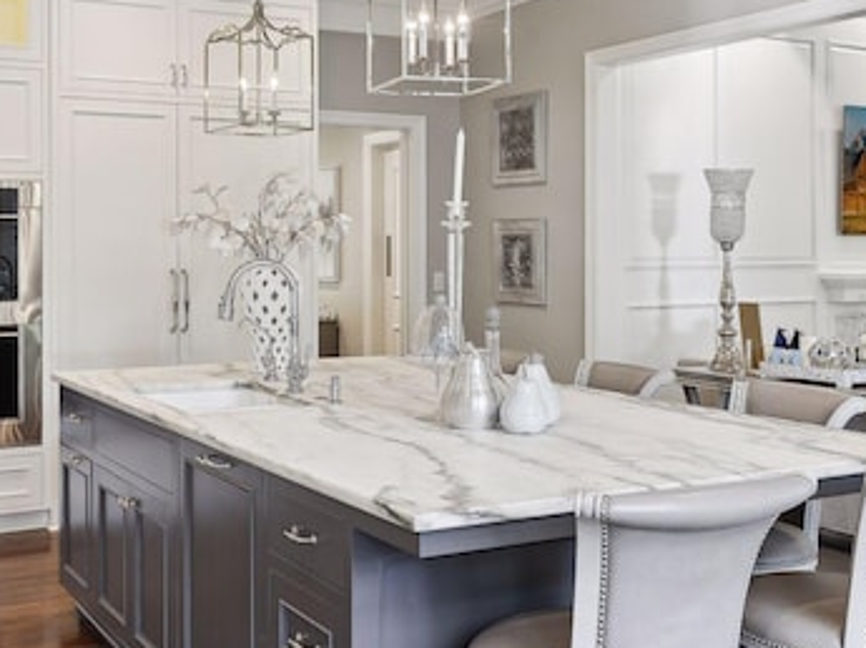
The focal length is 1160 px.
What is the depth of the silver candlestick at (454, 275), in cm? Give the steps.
Edge pixels: (456, 198), (456, 351)
True span ~ 38.3 cm
Apparent span = 351 - 198 = 153 px
Distance = focal length * true span / apparent span = 1160 * 38.3 / 153 = 290.4 cm
